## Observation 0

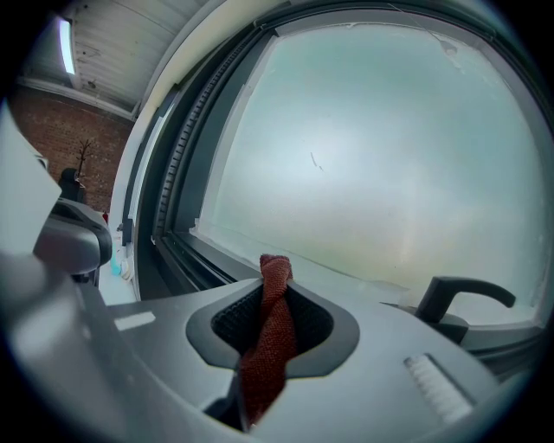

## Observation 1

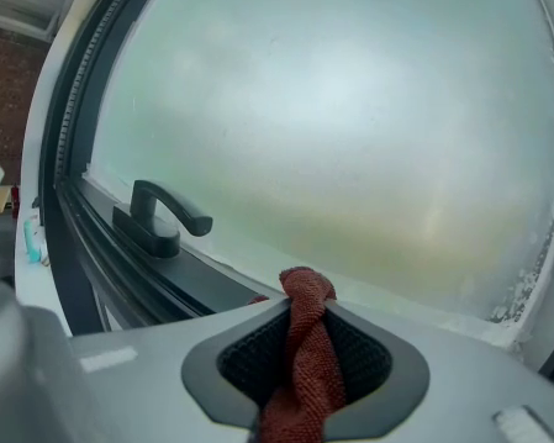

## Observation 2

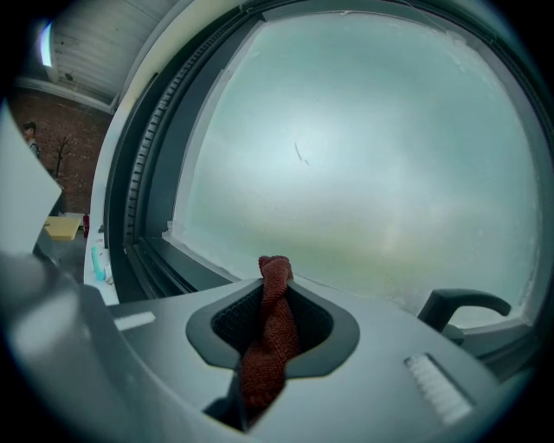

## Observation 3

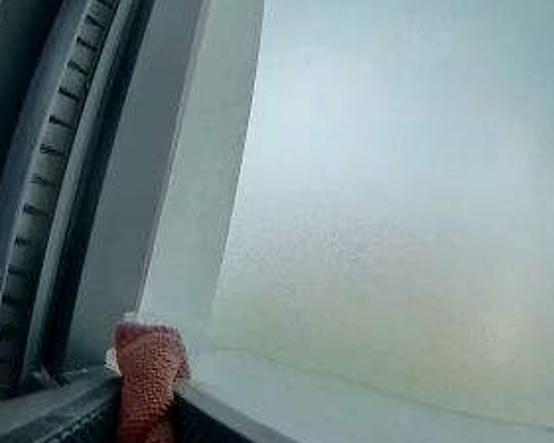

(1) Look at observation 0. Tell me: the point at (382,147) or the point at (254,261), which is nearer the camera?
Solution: The point at (382,147).
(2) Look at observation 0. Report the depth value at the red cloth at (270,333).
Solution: About 7.5cm.
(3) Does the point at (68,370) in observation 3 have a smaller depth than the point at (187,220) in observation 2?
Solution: Yes.
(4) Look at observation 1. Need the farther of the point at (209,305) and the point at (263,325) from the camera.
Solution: The point at (209,305).
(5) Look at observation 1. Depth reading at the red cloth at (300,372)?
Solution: About 7.9cm.
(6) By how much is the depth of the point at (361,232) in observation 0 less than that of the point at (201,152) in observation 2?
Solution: 7.1cm.
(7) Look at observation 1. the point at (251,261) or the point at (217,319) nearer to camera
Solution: The point at (217,319).
